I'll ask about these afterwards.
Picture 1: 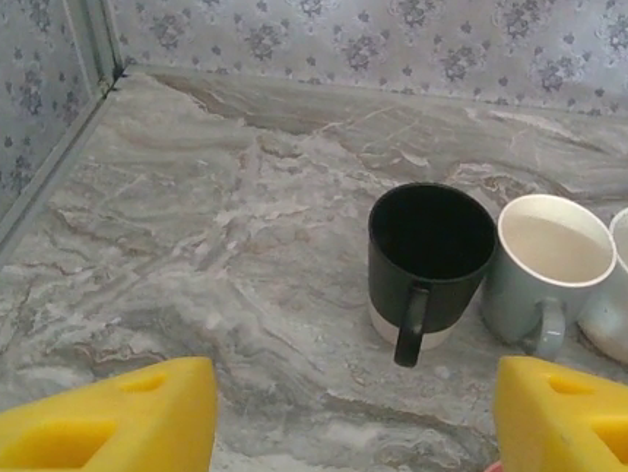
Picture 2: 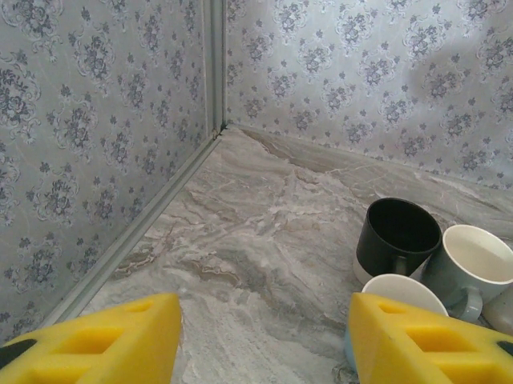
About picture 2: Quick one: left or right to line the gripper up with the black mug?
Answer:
right
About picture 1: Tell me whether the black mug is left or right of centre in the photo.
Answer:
right
